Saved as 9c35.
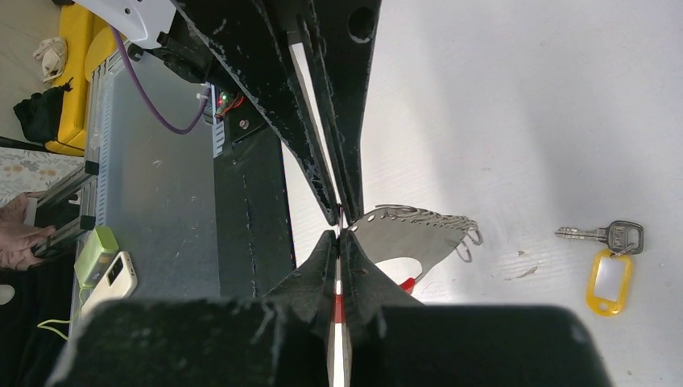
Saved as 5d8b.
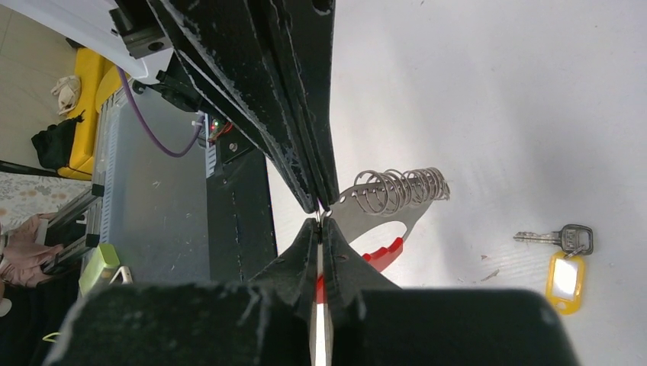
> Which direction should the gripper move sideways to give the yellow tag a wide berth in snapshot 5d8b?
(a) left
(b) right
a
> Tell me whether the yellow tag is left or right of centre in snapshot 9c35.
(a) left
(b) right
b
